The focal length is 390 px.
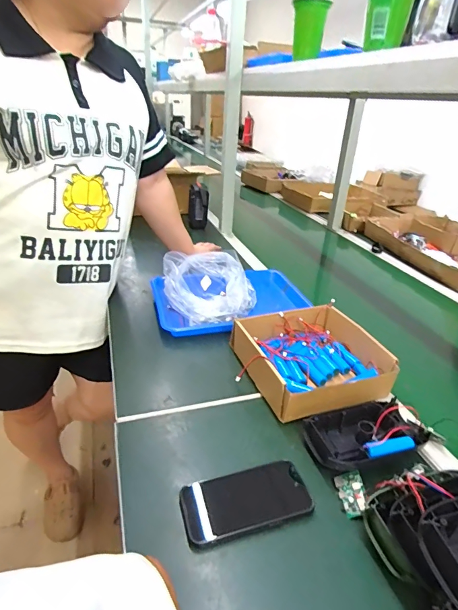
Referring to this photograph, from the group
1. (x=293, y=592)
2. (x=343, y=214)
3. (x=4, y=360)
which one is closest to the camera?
(x=293, y=592)

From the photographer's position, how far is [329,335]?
742 millimetres

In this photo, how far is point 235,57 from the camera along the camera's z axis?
112.9 cm

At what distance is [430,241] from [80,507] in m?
1.47

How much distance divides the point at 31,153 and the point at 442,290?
107.2 cm

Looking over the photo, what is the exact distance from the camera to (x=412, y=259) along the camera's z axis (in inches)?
45.63

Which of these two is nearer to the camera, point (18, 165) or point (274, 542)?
point (274, 542)

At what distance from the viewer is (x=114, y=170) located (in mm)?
772

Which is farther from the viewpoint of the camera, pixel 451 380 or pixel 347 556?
pixel 451 380

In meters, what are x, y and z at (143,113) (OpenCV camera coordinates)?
(-0.184, -0.412, 0.833)

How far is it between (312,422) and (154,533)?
24.2 cm

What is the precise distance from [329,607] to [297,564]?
45 millimetres

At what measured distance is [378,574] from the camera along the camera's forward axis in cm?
39.0

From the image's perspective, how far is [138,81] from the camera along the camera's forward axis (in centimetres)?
85.7

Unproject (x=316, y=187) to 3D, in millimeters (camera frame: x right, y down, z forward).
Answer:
(478, -645, 2114)

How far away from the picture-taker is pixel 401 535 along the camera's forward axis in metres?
0.37

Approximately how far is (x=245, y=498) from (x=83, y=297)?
53.0 centimetres

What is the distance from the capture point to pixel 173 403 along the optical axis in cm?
62.4

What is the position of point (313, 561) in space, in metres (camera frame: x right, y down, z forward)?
(0.089, 0.270, 0.402)

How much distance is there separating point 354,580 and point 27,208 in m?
0.74

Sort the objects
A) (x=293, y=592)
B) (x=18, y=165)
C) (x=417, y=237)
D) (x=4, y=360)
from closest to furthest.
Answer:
(x=293, y=592), (x=18, y=165), (x=4, y=360), (x=417, y=237)

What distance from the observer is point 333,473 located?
484 mm
